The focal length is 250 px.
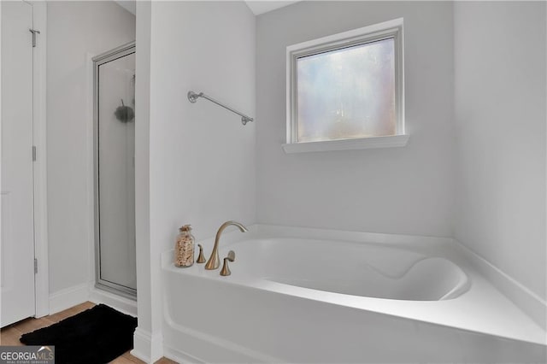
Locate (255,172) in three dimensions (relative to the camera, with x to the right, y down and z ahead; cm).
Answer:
(-17, -9, 229)

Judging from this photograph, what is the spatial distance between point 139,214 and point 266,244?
0.94 meters

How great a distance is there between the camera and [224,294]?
1.18m

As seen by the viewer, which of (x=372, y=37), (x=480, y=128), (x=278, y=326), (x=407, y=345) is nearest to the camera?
(x=407, y=345)

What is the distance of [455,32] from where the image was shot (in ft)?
5.32

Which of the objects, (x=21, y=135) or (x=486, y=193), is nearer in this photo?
(x=486, y=193)

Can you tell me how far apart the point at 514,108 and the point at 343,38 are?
54.5 inches

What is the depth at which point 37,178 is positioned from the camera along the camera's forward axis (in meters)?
1.70

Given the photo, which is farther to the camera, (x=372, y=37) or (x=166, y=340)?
(x=372, y=37)

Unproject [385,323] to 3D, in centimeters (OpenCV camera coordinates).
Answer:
(39, 50, 89)

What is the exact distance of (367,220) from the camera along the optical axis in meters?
1.89

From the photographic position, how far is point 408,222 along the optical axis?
69.7 inches

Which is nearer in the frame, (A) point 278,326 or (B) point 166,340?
(A) point 278,326

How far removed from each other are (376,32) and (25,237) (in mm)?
2835

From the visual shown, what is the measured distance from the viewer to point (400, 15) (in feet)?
5.90

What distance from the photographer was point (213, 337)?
122cm

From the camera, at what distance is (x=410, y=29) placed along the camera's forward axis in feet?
5.81

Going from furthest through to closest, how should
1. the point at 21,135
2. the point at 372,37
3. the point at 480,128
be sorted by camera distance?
the point at 372,37
the point at 21,135
the point at 480,128

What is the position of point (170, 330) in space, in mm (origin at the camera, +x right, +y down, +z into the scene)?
(-545, 784, 1331)

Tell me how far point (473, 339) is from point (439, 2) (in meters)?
1.97

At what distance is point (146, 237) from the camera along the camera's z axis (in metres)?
1.32

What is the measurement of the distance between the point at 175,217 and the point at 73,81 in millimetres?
1411

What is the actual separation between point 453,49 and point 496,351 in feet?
5.60
